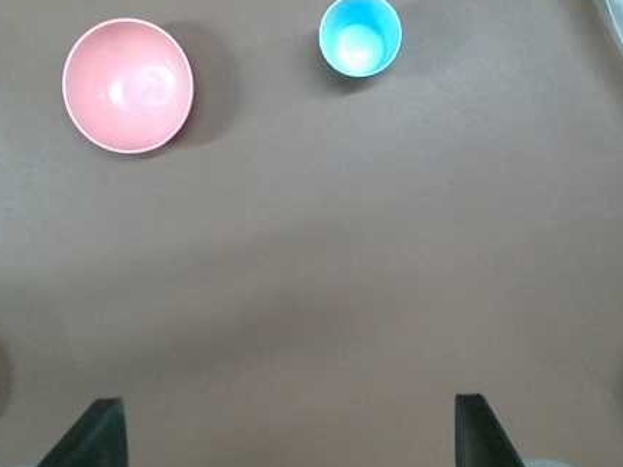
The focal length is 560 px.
From the lens, the point at [258, 412] is about 65.9 cm away.
From where the picture was taken, the point at [564, 73] is about 56.8 cm away.
From the viewpoint of this photo, the point at [577, 421] is 62.7 cm away.
From the viewpoint of this photo, the point at [419, 62] is 58.0 cm away.
The point at [269, 67] is at a depth of 59.6 cm.
The distance from the camera to the point at [547, 269] is 60.3 cm.
The z-distance from the camera to the point at [227, 435] is 66.6 cm.
